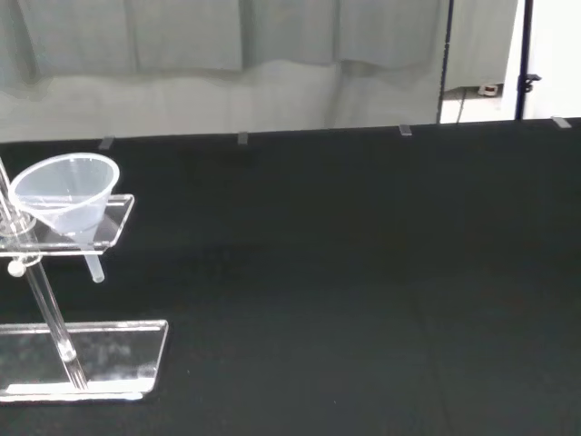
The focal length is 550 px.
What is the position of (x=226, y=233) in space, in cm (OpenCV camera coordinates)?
(-9.4, 2.1, 78.2)

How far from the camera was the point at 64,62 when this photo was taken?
1.24 m

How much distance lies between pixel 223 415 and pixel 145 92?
0.93 m

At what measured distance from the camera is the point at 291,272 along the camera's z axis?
0.71 m

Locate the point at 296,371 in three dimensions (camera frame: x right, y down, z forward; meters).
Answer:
(0.004, 0.159, 0.581)

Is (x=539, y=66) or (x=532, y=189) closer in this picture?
(x=532, y=189)

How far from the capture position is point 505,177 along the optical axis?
88.2 centimetres

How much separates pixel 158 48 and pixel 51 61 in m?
0.24

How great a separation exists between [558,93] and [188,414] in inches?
45.86

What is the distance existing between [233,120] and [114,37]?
12.38 inches

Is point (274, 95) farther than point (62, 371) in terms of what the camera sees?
Yes

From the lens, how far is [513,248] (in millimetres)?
737

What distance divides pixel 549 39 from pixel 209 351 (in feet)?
3.58

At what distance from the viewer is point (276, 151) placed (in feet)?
3.20

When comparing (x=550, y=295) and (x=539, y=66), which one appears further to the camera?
(x=539, y=66)

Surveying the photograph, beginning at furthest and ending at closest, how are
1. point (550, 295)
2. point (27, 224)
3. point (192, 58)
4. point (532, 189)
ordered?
1. point (192, 58)
2. point (532, 189)
3. point (550, 295)
4. point (27, 224)

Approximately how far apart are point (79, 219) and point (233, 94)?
2.907ft

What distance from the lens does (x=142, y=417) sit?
54.3cm

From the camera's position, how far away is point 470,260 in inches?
28.38

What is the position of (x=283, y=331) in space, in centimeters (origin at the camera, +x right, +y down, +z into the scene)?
(-1.0, 12.7, 62.8)

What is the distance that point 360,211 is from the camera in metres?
0.82

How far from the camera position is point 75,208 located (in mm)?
450

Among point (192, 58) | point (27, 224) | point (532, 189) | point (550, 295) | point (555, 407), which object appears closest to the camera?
point (27, 224)
